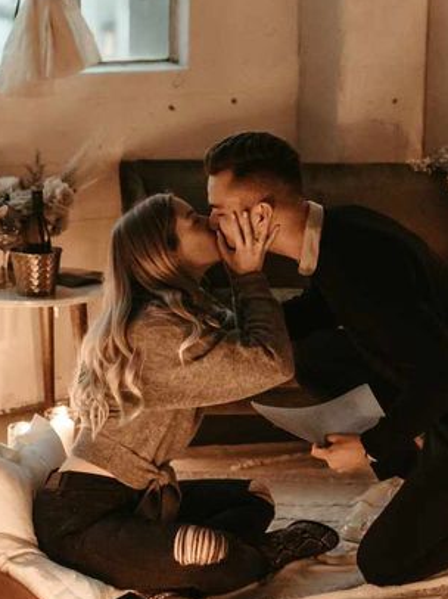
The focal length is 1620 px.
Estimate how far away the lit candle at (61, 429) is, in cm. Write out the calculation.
Opposite edges: (53, 407), (70, 452)
Actual size ~ 13.3 cm
Size in pixels = sqrt((70 - 53)**2 + (452 - 407)**2) = 48 px
Distance from the camera = focal length * actual size / size in pixels = 1620 * 13.3 / 48 = 448.9 cm
